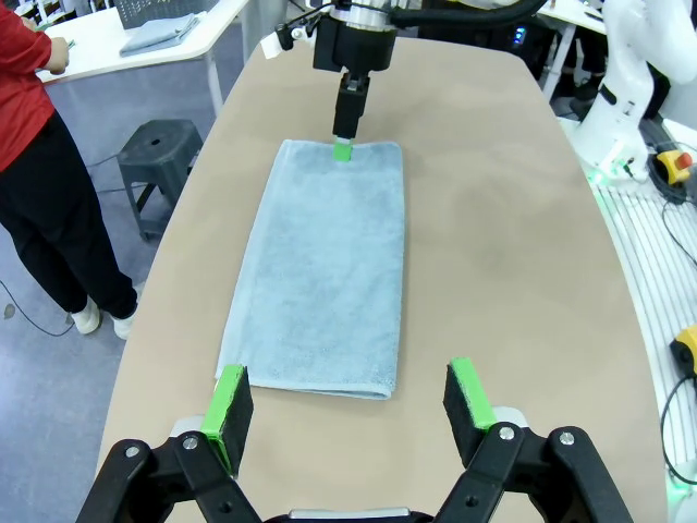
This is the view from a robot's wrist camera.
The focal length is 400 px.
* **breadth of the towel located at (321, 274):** 7 inches
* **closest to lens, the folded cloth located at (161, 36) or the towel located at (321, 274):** the towel
